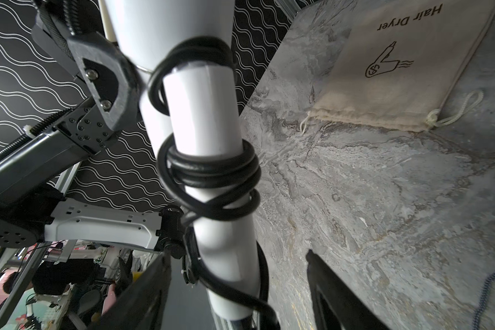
How far do you have to raise or lower the gripper, in its own frame, to point straight at the beige pouch? Answer: Shift 0.092 m up to line up.
Is the beige pouch leftward or rightward of the gripper? Answer: Right, I think.
What left/right and up/down correction puts the drawstring located at column 432, row 122 dead ahead of the jaws? Answer: Needs 0.238 m to the right and 0.023 m up to point at the drawstring located at column 432, row 122.
